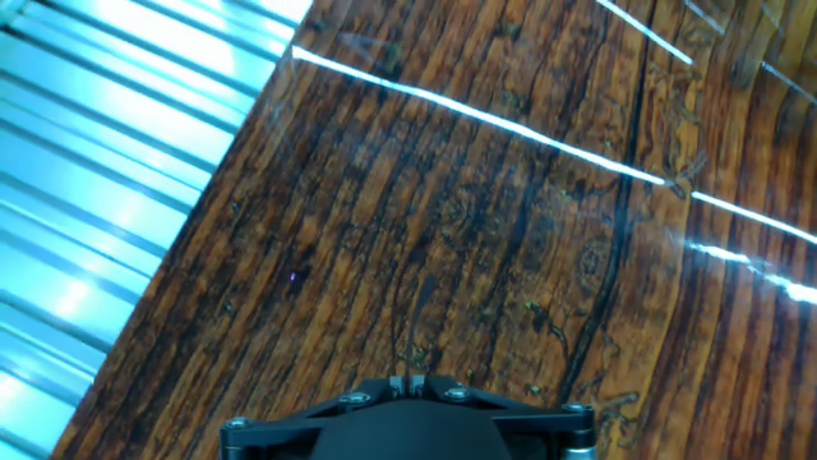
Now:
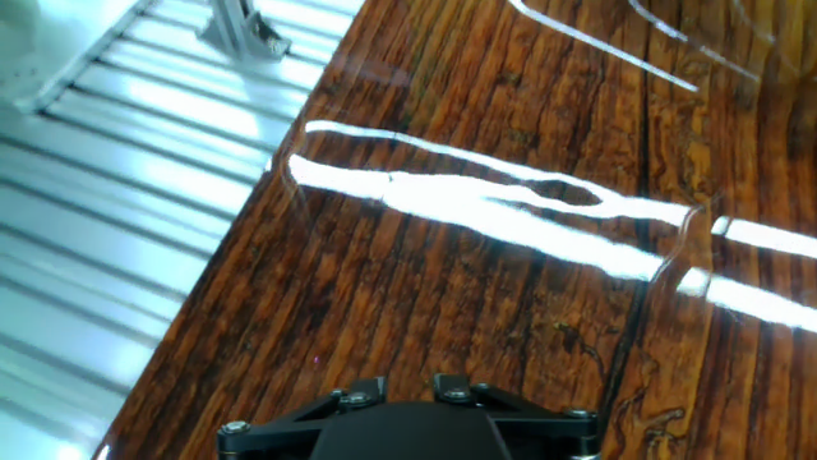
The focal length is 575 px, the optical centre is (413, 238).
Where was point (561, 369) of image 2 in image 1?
[528, 348]
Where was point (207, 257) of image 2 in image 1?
[184, 209]
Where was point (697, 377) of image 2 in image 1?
[652, 363]
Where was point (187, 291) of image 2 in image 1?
[165, 246]
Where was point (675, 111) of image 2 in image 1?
[671, 84]
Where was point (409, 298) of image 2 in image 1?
[388, 268]
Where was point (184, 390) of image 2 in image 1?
[163, 348]
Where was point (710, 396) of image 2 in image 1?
[661, 382]
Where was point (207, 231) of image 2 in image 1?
[184, 182]
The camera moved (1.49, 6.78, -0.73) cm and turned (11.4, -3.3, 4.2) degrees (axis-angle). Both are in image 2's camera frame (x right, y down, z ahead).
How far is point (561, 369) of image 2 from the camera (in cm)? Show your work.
Same point in image 1: (528, 348)
Lens distortion: small
Without the rotation = (528, 348) rotated by (-11.4, 3.3, -4.2) degrees = (584, 465)
Disparity in y = 465 - 369 = 96 px
Pixels from centre = 465 - 238 = 227 px
Depth = (focal length × move down - pixels from centre × move ahead) / disparity = (575 × 6.78 - 227 × (-0.73)) / 96 = (3898.5 - (-165.71)) / 96 = 4064.21 / 96 = 42.3 cm
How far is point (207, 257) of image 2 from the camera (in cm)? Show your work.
Same point in image 1: (184, 209)
Lens distortion: small
Without the rotation = (184, 209) rotated by (-11.4, 3.3, -4.2) degrees = (222, 339)
Disparity in y = 339 - 257 = 82 px
Pixels from centre = 339 - 238 = 101 px
Depth = (focal length × move down - pixels from centre × move ahead) / disparity = (575 × 6.78 - 101 × (-0.73)) / 82 = (3898.5 - (-73.73)) / 82 = 3972.23 / 82 = 48.4 cm
